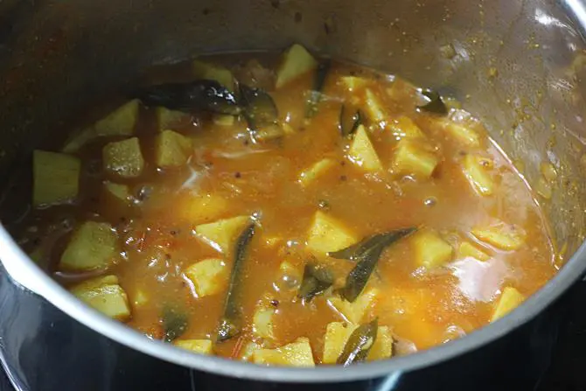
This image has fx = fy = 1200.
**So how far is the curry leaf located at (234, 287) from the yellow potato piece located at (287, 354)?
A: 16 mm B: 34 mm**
B

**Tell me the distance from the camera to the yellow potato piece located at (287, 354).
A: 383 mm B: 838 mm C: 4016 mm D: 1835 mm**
A

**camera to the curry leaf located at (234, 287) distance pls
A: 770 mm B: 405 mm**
B

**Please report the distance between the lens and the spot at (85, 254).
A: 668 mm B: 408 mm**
B

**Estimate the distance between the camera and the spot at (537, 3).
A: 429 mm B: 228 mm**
A

